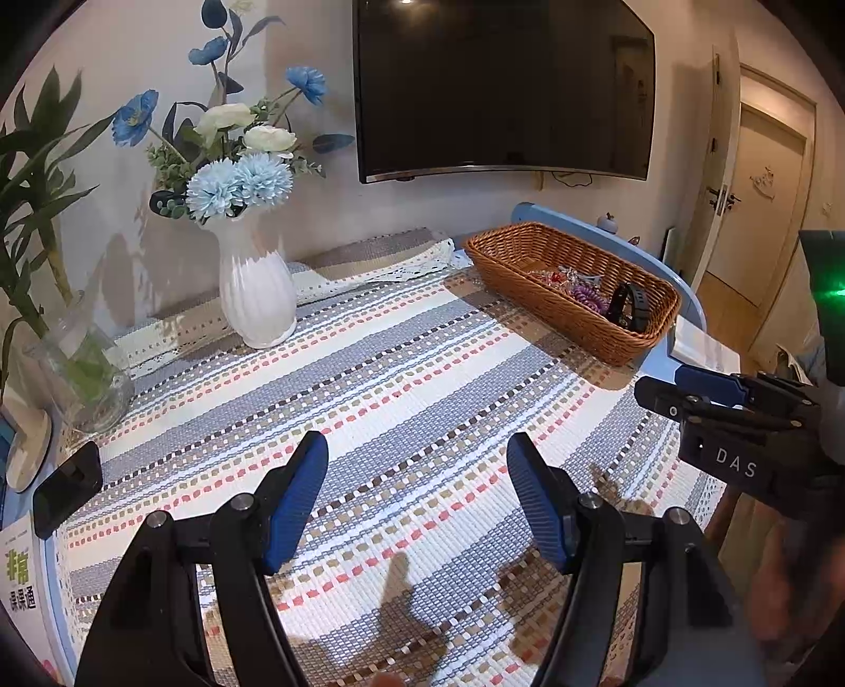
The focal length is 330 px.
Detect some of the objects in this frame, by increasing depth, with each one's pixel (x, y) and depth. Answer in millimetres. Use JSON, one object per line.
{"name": "white artificial flower", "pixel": [217, 118], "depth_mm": 201}
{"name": "blue artificial flower", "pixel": [211, 192], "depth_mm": 220}
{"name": "white artificial flower", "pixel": [265, 138], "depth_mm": 235}
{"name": "blue artificial flower", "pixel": [262, 178], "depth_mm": 243}
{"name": "white ceramic vase", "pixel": [257, 295], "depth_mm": 311}
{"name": "black watch", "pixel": [626, 292], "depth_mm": 336}
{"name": "brown wicker basket", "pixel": [504, 257], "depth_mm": 481}

